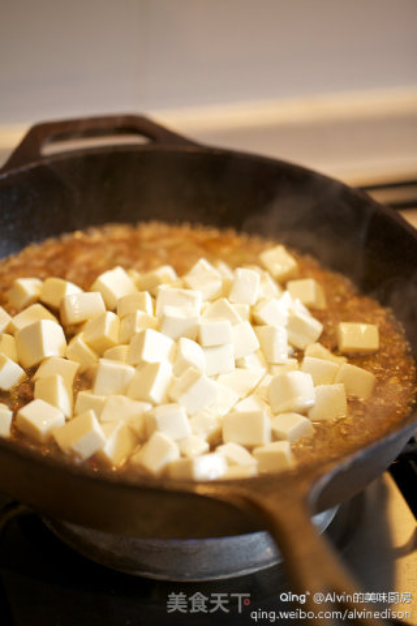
Longest side of the white tofu cube at <198, 467> — how long?
Answer:
2.2 centimetres
How far away does the white tofu cube at <198, 467> sit from the point where this was shot?
Answer:
39.3 centimetres
